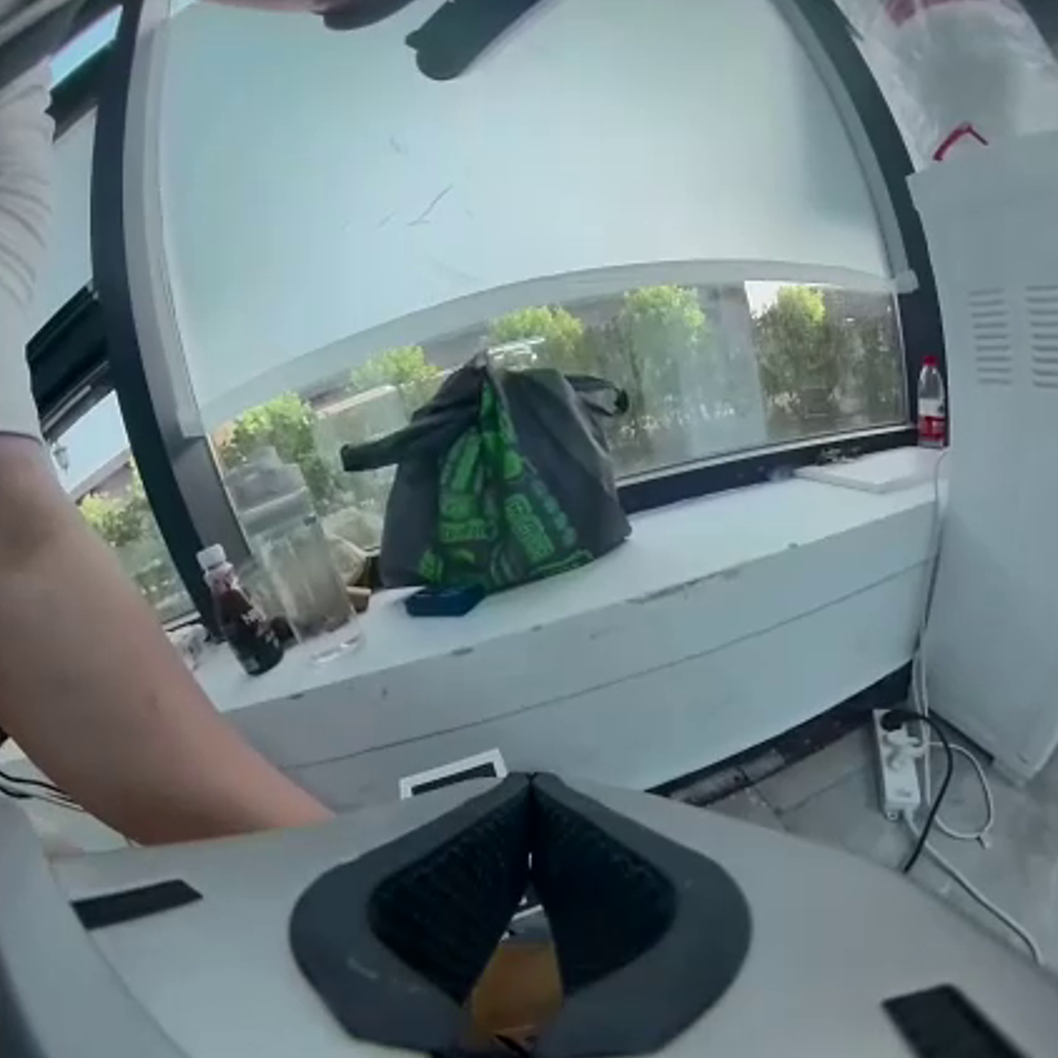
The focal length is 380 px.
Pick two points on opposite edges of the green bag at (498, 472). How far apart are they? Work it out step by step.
True size ≈ 30.1 cm
Endpoints: (384, 513), (603, 435)
Apparent size = √((603 − 384)² + (513 − 435)²) = 232 px
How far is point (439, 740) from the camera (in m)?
0.394
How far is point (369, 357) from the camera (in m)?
0.558
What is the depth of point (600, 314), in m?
0.626
